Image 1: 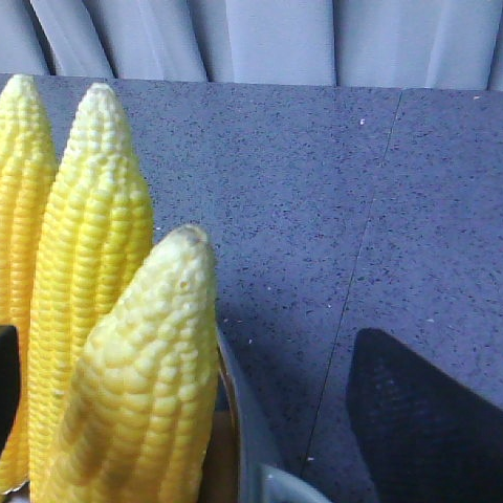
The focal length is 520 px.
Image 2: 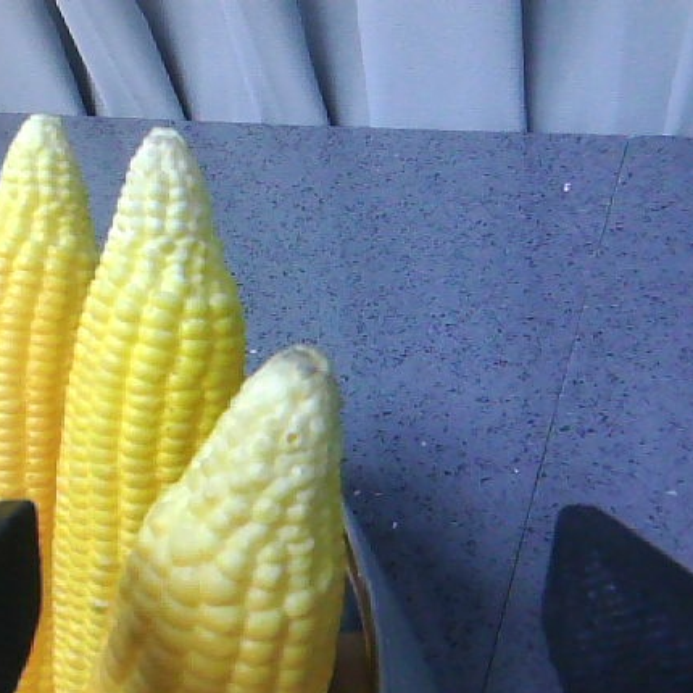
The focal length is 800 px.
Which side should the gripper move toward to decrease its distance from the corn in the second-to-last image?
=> Left.
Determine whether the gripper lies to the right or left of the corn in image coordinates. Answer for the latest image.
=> Right.
